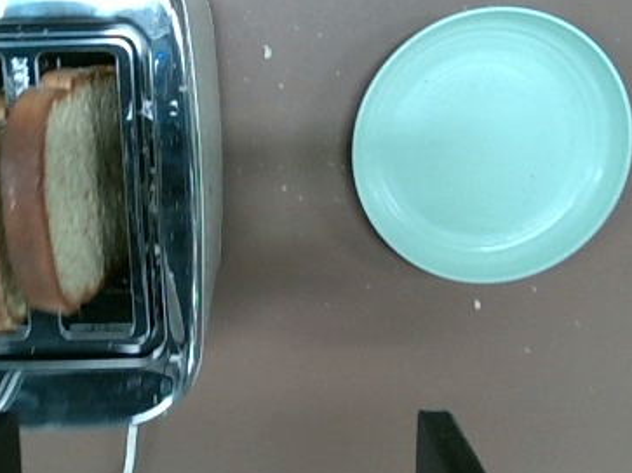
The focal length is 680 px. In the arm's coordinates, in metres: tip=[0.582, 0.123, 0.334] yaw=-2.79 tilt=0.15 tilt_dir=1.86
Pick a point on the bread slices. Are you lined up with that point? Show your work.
Bread slices: at (40, 200)
Spot straight below the gripper: (252, 146)
Gap right in the image ≈ -0.079 m
Gap up in the image ≈ 0.026 m (measured in the arm's xy plane; from this camera angle, the point appears below the landing spot)
Image right, in the arm's axes = (cos(yaw), sin(yaw)) = (cos(-2.79), sin(-2.79)) = (-0.939, -0.344)
Image up, in the arm's axes = (-sin(yaw), cos(yaw)) = (0.344, -0.939)
Move = gap right * image right + gap up * image up = -0.079 * (-0.939, -0.344) + 0.026 * (0.344, -0.939) = (0.083, 0.003) m
Target = tip + move = (0.582, 0.123) + (0.083, 0.003) = (0.665, 0.126) m
Length of the move = sqrt(0.083^2 + 0.003^2) = 0.083 m
Lined up (within 0.02 m)? 0.083 >= 0.02, so no
